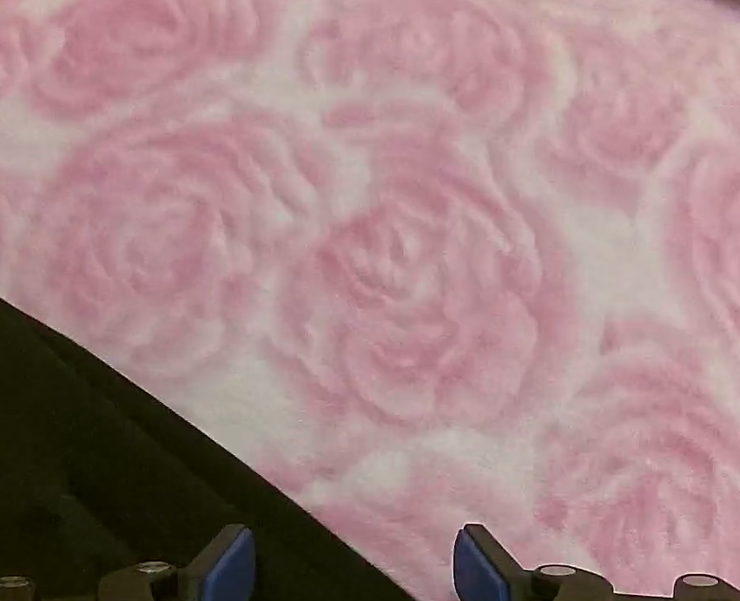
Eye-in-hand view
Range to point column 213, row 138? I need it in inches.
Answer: 10.7 inches
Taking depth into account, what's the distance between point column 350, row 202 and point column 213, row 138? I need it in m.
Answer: 0.071 meters
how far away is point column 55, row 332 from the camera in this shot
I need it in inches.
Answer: 8.6 inches
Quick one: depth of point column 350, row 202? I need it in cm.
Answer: 25.4 centimeters
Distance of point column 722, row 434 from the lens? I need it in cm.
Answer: 20.8 centimeters
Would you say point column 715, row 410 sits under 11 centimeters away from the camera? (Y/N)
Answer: N
